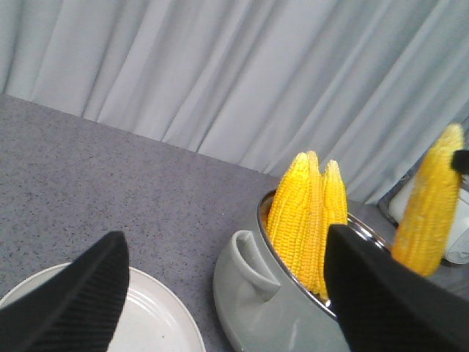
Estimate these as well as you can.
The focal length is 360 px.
is the pot left of the jaws
Return a boolean.
Answer: false
how far do the fingers have to go forward to get to the corn seen at (289, 214)
Give it in centimeters.
Answer: Roughly 26 centimeters.
How far to the side of the end effector does the corn seen at (289, 214) lie (centimeters)?
Answer: Should be 8 centimeters to the right.
How far is the pot in front of your fingers, counting only the gripper's forward direction (centimeters)?
Answer: That'd be 17 centimeters.
